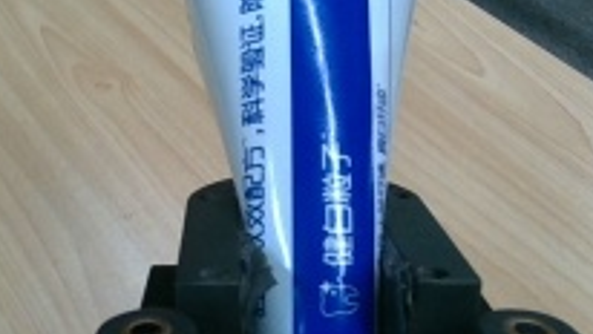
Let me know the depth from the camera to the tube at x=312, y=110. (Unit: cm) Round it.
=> That's 9 cm.
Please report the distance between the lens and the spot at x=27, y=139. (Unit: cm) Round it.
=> I'd estimate 31 cm.
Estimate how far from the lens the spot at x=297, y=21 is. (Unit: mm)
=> Somewhere near 86 mm.
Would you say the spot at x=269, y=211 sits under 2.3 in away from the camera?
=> No
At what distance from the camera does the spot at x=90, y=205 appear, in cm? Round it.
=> 29 cm or so.
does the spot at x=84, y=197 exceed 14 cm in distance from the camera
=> Yes
